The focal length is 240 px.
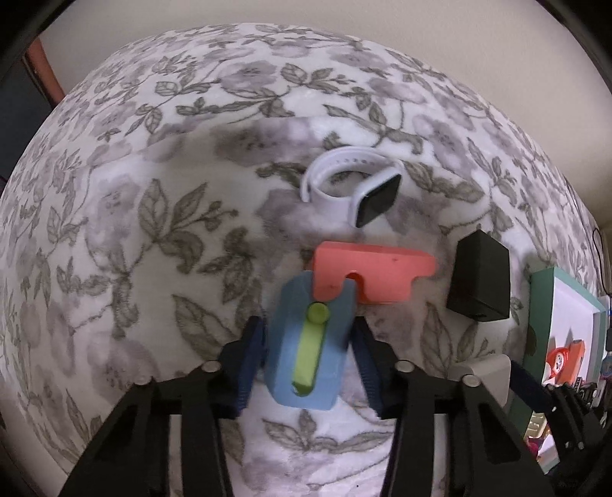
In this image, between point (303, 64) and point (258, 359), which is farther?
point (303, 64)

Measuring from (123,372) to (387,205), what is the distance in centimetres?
20.5

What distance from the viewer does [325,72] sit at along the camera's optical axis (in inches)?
7.34

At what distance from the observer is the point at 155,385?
2.48 inches

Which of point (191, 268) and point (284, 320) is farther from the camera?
point (191, 268)

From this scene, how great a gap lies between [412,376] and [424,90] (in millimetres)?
290

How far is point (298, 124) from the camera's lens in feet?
0.497

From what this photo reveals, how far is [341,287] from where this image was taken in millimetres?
111

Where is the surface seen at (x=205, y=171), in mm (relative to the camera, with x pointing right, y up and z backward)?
(-69, 64, -146)

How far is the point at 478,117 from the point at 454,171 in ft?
0.476

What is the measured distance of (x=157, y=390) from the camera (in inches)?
2.47

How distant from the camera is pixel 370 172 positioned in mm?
150

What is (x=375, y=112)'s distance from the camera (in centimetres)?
17.2

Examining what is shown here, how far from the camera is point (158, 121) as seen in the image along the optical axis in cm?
16.0

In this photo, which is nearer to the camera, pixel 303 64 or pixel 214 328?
pixel 214 328

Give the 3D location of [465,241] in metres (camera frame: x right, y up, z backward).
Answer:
(0.109, 0.014, -0.133)

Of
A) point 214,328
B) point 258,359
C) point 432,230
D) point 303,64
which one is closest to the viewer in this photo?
point 258,359

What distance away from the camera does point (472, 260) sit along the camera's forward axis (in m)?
0.119

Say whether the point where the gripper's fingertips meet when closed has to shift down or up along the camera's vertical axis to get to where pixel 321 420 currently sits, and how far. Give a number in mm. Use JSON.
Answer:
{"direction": "down", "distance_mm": 55}

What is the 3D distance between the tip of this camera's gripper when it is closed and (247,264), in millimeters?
47

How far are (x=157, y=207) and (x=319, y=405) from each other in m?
0.160

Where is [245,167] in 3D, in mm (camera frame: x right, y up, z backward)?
(-41, 65, -148)

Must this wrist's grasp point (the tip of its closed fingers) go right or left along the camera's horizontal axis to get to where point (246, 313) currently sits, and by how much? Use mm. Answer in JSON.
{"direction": "left", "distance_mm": 32}

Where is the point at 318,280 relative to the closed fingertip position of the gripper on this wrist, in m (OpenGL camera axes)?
(0.007, 0.026, 0.020)

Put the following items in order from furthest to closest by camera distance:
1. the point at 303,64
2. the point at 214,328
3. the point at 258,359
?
the point at 303,64 → the point at 214,328 → the point at 258,359

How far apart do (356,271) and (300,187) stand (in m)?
0.069

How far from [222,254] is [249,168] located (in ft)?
0.206
